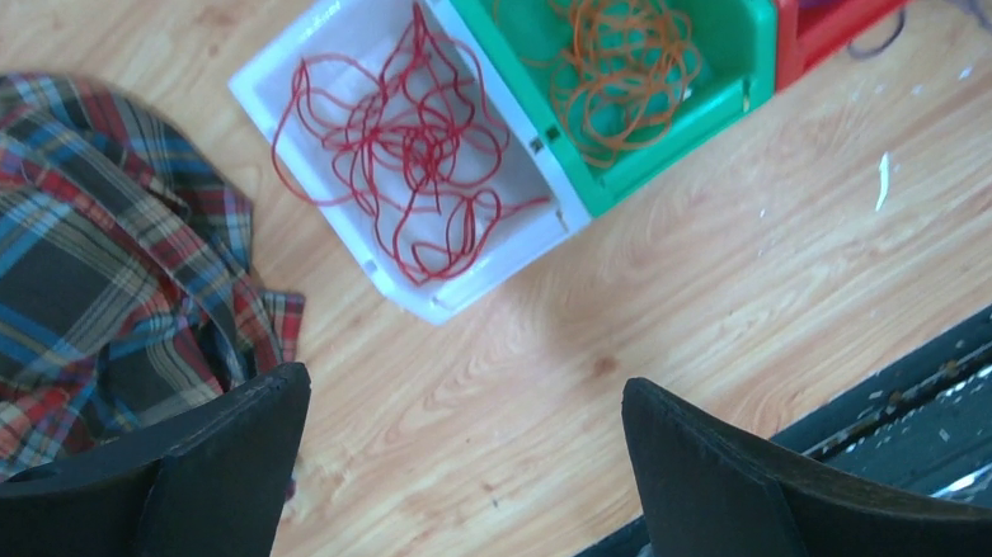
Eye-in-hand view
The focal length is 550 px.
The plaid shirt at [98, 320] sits 0.28 m from the gripper's fingertips.
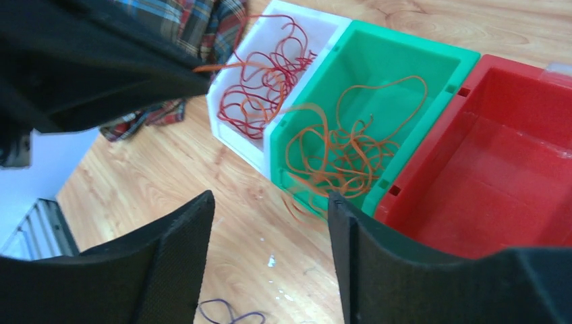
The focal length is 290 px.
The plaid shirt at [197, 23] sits 0.39 m from the gripper's fingertips.
